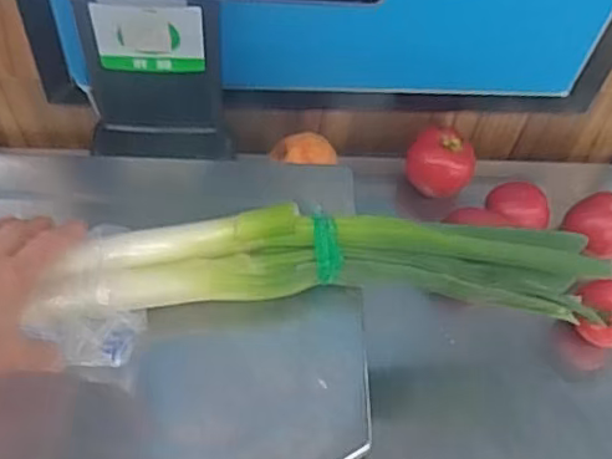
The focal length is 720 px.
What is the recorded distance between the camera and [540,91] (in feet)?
2.492

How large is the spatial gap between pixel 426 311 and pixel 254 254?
0.769 feet

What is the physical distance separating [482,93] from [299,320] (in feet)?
1.224

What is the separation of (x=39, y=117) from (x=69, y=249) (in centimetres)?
32.2

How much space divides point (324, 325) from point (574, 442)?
0.950 feet

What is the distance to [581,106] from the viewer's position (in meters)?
0.779

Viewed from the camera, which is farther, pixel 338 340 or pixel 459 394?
pixel 459 394

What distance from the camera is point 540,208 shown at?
0.750m

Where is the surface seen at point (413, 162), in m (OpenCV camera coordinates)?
(0.115, -0.072, 0.769)

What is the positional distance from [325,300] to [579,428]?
295 mm

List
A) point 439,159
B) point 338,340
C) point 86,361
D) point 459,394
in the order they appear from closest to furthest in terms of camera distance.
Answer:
point 86,361, point 338,340, point 459,394, point 439,159

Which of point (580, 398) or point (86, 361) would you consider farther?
point (580, 398)

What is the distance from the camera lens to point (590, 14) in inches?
26.91

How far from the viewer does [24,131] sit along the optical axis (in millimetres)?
774

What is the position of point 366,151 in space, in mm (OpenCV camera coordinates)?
(69, -90, 822)

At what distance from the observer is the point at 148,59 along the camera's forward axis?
60.7 centimetres

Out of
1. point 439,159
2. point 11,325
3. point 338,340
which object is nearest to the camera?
point 11,325

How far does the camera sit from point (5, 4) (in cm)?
63.1

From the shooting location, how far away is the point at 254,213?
0.525m

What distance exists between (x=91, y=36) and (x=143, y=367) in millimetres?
273

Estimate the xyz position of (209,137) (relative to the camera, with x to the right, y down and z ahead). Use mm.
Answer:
(-97, -93, 718)

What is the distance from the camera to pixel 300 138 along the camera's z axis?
2.450ft

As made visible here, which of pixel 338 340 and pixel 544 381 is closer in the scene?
pixel 338 340
